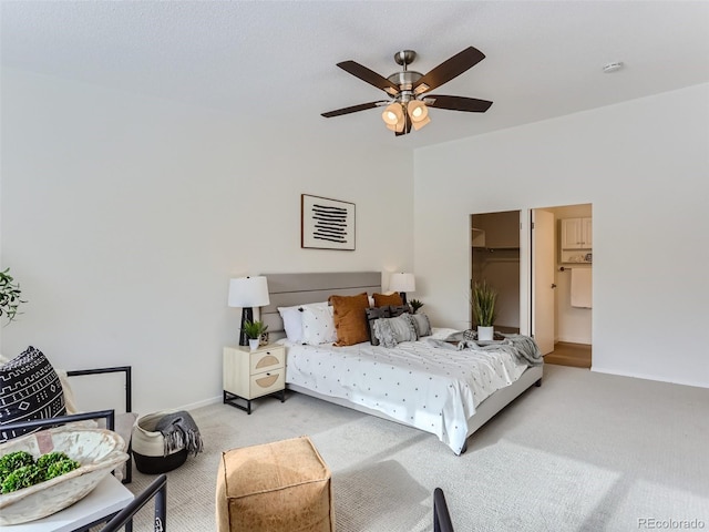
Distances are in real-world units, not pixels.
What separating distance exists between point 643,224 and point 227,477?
4.59 m

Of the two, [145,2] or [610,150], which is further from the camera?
[610,150]

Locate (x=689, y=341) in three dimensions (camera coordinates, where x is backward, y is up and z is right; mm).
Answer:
(-3916, -755, 3336)

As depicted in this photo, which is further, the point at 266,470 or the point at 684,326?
the point at 684,326

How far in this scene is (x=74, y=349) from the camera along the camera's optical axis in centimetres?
293

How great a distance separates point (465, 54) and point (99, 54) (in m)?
2.46

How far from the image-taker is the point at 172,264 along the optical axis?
3.43 meters

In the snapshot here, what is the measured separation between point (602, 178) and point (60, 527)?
17.1ft

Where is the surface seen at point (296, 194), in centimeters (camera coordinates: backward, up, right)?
(-440, 80, -65)

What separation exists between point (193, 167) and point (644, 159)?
458 cm

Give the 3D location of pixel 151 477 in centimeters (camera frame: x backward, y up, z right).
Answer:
(-238, -128, -123)

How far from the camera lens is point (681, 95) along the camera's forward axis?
391 cm

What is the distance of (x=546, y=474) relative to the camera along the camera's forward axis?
2.33 metres

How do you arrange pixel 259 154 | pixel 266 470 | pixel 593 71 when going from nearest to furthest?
1. pixel 266 470
2. pixel 593 71
3. pixel 259 154

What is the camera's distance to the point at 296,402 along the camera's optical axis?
143 inches

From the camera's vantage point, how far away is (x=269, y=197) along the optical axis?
416 centimetres

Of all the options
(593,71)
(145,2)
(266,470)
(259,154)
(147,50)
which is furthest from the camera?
(259,154)

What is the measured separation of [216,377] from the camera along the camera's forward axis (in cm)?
373

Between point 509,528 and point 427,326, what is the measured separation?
8.13ft

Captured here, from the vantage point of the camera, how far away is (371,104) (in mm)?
2891

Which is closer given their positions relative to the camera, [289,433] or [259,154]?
[289,433]

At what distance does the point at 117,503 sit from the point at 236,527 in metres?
0.53

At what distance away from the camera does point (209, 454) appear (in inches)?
103
